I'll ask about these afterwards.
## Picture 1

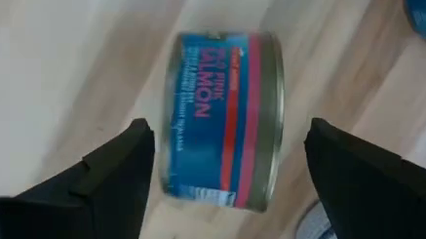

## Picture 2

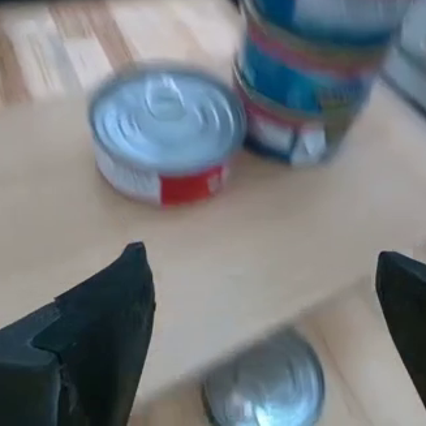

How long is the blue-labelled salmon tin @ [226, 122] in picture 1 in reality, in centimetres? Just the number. 6.9
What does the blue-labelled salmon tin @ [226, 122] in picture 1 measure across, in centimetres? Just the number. 4.5
